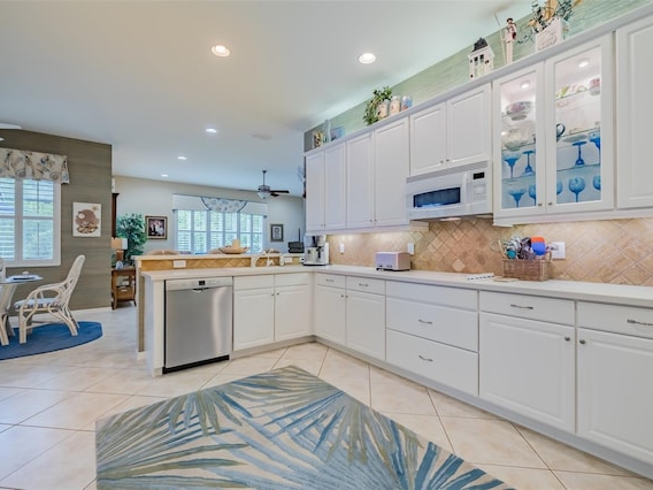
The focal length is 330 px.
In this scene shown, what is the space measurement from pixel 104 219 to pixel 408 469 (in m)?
6.33

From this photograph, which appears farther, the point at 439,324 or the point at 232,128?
the point at 232,128

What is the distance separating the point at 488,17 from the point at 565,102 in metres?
1.06

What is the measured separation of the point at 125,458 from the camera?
1.85 meters

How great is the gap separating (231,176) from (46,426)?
7.18 m

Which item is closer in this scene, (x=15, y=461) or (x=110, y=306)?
(x=15, y=461)

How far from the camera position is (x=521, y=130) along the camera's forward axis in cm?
237

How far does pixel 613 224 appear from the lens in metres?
2.13

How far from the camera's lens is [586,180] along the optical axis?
2070 millimetres

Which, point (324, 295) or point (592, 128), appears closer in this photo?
point (592, 128)

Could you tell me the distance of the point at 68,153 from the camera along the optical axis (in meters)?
5.57

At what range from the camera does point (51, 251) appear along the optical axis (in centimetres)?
548

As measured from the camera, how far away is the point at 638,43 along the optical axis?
72.0 inches

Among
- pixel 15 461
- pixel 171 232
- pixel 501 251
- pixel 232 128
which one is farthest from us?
pixel 171 232

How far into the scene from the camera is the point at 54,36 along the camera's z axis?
2.85m

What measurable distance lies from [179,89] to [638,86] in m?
4.08

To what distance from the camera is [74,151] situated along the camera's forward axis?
5.62m

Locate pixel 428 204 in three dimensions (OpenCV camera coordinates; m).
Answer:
(0.92, -0.37, 2.93)

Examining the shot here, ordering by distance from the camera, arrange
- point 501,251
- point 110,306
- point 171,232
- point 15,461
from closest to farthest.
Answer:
point 15,461 → point 501,251 → point 110,306 → point 171,232

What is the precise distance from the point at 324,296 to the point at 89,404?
2290mm

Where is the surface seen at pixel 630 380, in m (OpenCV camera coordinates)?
(1.54, 0.68, 1.65)

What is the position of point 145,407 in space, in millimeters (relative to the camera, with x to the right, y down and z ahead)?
(-1338, 1202, 2407)

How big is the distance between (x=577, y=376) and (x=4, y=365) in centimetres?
494
